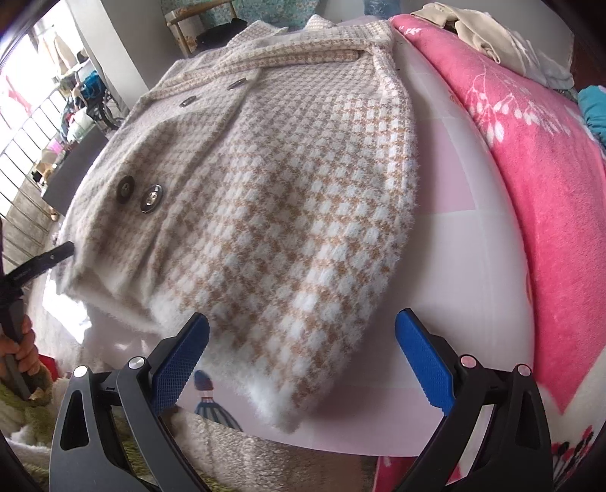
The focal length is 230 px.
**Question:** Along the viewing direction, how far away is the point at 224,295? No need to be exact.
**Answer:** Around 0.12 meters

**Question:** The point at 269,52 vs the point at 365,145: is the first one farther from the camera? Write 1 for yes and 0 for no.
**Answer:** 1

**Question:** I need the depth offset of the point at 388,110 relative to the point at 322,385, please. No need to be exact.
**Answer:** Around 0.06 meters

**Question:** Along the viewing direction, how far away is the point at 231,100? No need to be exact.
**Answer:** Around 0.21 meters

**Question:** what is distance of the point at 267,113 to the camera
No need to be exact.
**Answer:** Around 0.19 meters

